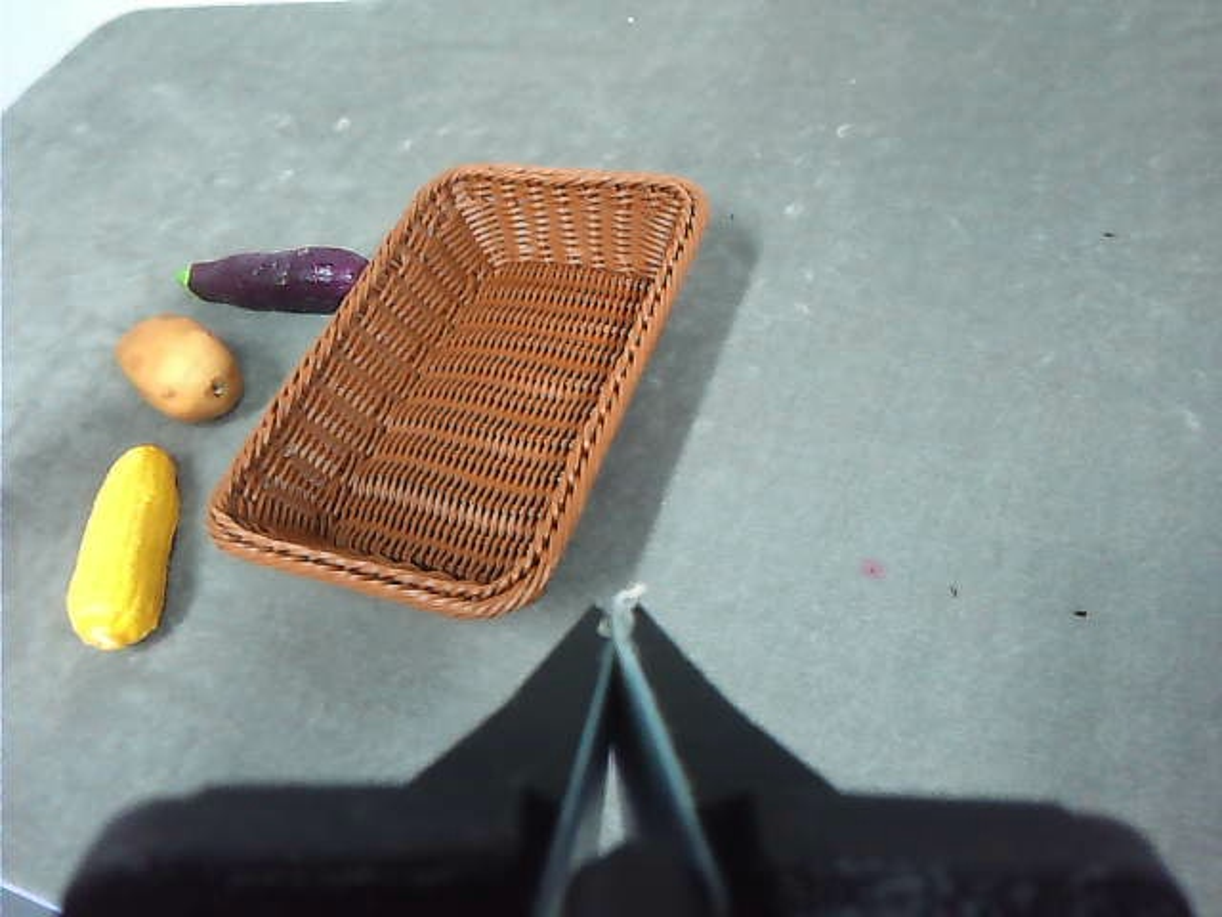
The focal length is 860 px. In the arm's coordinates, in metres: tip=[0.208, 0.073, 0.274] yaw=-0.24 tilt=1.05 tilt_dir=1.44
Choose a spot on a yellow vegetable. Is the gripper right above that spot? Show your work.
Yellow vegetable: pixel (126, 545)
Spot straight below the gripper: below the image
Error right in the image: about -0.317 m
Error up in the image: about 0.190 m
Image right, in the arm's axes = (cos(yaw), sin(yaw)) = (cos(-0.24), sin(-0.24)) = (0.971, -0.238)
Image up, in the arm's axes = (-sin(yaw), cos(yaw)) = (0.238, 0.971)
Move = error right * image right + error up * image up = -0.317 * (0.971, -0.238) + 0.190 * (0.238, 0.971) = (-0.263, 0.260) m
Goal = tip + move = (0.208, 0.073) + (-0.263, 0.260) = (-0.055, 0.333) m
Length of the move = sqrt((-0.263)^2 + 0.260^2) = 0.370 m
Lined up (within 0.02 m)? 0.370 >= 0.02, so no
